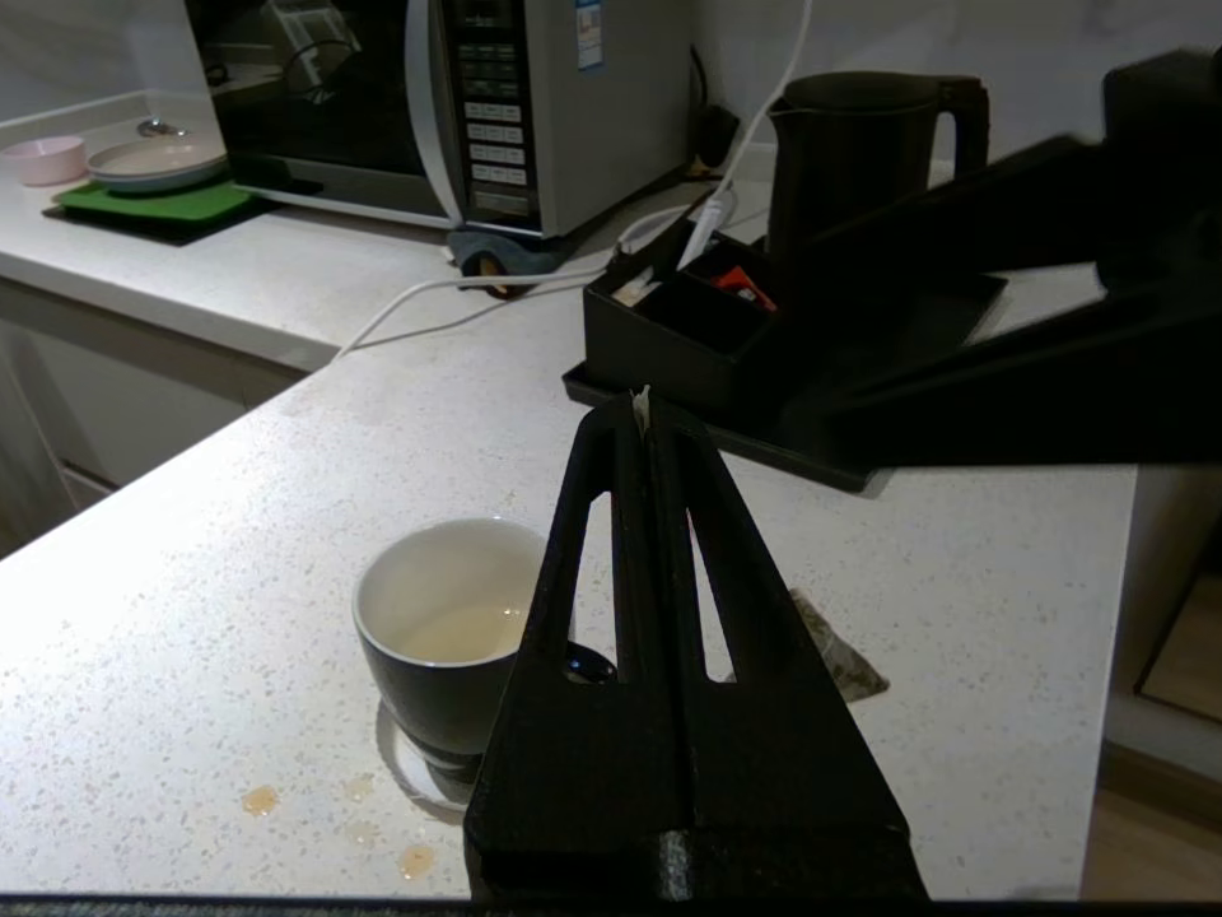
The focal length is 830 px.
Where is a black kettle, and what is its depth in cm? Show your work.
Position in the image: (853, 119)
Edge pixels: (774, 179), (976, 80)
Apparent size = sqrt((976 - 774)^2 + (179 - 80)^2) = 225 px
True size: about 17.3 cm
Distance = focal length * true size / apparent size = 830 * 17.3 / 225 = 63.8 cm
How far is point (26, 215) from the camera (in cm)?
119.0
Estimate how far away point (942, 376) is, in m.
0.14
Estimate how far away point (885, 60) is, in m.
0.96
